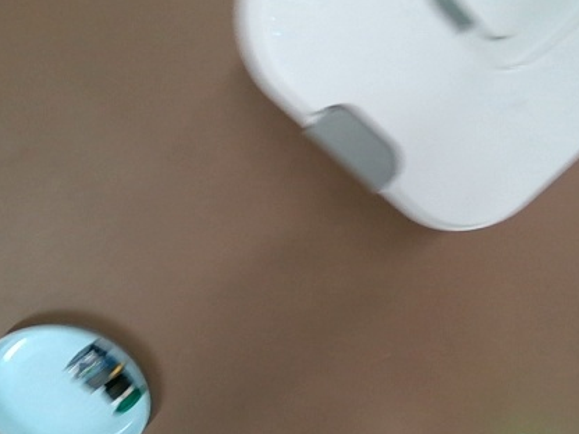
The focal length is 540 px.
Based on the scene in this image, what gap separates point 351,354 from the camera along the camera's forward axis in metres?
0.588

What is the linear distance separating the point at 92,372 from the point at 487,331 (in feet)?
1.404

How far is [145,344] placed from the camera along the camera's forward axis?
1.933 feet

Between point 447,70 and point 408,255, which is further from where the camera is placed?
point 408,255

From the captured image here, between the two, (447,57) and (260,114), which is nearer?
(447,57)

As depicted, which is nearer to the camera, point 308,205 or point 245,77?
point 245,77

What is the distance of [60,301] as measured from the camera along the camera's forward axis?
1.883 feet

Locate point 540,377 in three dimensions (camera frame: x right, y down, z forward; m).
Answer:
(0.293, 0.187, 0.594)

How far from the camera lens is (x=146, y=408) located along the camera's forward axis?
1.946 feet

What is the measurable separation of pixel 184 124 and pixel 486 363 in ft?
1.358

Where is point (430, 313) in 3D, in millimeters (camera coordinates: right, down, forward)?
(153, 105, 570)

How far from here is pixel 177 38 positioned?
0.488 meters

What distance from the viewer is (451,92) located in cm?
34.5

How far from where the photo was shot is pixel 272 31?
1.103ft

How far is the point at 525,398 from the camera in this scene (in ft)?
1.981

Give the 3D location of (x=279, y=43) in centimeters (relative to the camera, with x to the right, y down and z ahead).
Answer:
(-0.6, -10.4, 33.8)

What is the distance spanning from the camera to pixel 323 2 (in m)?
0.330

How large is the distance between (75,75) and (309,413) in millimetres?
427

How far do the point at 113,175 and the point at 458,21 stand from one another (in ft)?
1.126

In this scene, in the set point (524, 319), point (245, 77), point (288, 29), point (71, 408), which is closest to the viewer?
point (288, 29)

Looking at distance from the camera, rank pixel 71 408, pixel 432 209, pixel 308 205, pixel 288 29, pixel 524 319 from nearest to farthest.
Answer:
pixel 288 29 < pixel 432 209 < pixel 308 205 < pixel 524 319 < pixel 71 408

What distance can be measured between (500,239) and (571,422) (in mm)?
272

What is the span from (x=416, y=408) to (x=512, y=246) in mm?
222
